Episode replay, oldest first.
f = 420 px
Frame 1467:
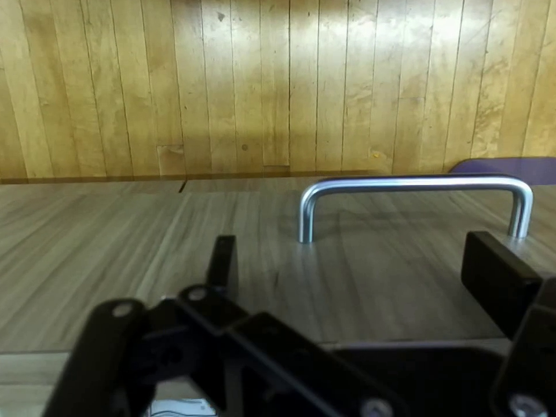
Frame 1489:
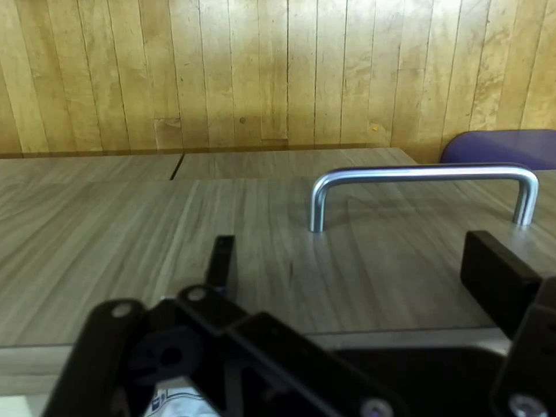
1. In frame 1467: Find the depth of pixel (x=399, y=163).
Looks like 36.2 inches.
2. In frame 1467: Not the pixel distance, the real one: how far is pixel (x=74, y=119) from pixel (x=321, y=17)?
20.9 inches
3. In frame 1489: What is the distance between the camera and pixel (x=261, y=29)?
31.9 inches from the camera.
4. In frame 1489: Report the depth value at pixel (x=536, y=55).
About 34.1 inches.
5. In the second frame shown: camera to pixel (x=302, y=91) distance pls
I'd estimate 33.9 inches.
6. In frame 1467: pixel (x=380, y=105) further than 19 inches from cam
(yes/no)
yes
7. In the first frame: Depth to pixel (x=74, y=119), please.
Around 33.8 inches.
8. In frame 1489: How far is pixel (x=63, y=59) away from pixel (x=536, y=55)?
That's roughly 36.9 inches.
